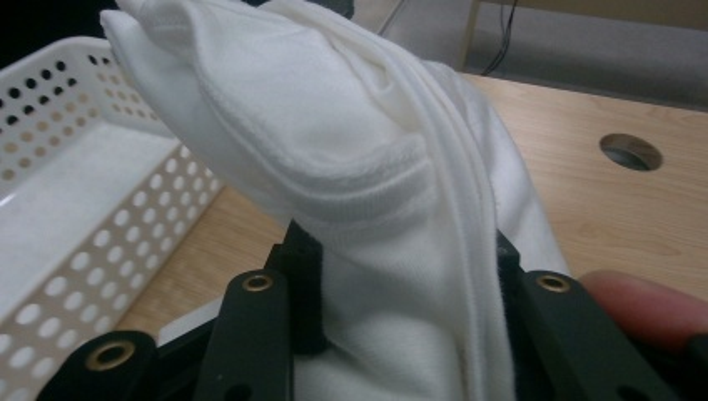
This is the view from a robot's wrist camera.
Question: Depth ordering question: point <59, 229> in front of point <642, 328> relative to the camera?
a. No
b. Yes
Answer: a. No

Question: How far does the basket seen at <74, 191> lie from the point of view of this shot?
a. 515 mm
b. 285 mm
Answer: b. 285 mm

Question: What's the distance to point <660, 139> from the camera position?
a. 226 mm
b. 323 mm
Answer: b. 323 mm

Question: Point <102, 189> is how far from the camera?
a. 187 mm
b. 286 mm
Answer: b. 286 mm

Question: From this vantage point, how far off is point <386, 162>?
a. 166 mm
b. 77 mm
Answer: b. 77 mm

